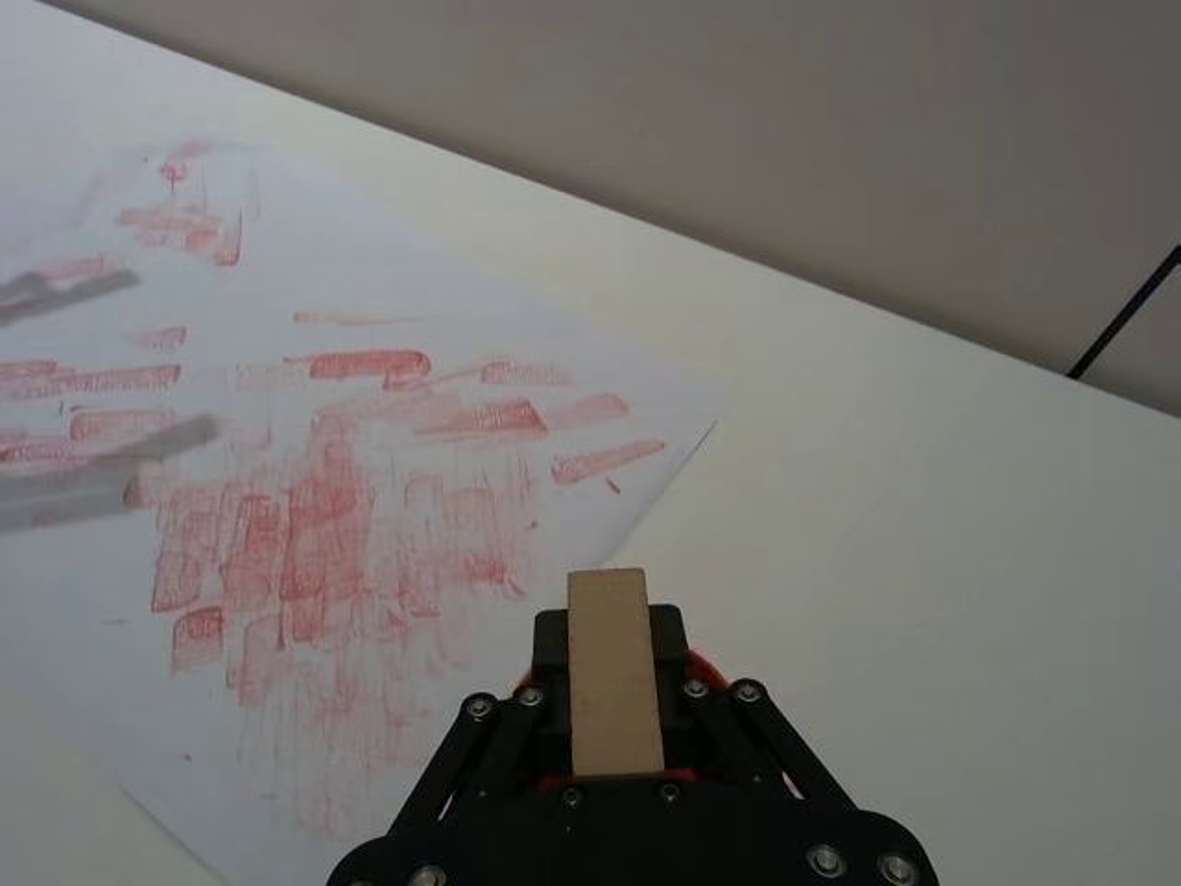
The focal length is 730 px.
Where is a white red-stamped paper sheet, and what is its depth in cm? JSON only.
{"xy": [309, 460], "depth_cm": 23.9}
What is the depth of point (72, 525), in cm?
21.5
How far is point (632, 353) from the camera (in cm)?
28.8
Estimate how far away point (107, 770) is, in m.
0.176
